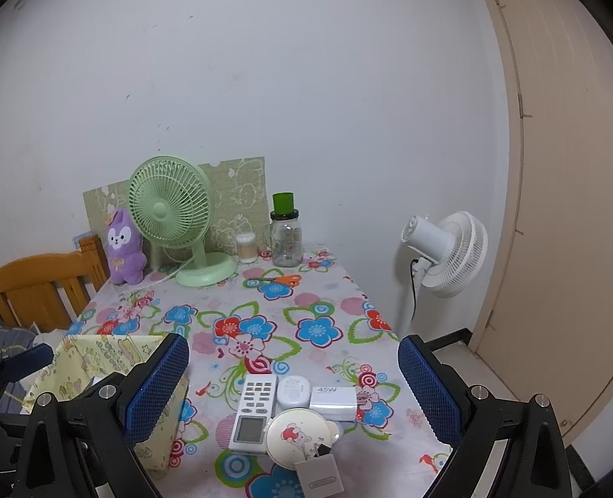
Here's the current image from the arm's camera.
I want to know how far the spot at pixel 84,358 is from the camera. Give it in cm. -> Around 26.9 cm
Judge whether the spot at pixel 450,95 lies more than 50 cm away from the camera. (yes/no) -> Yes
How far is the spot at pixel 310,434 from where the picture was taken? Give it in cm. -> Around 22.4 cm
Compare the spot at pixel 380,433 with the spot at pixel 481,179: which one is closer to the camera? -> The spot at pixel 380,433
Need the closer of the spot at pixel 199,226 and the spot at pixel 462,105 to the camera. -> The spot at pixel 199,226
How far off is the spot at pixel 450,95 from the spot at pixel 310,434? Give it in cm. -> Around 105.4 cm
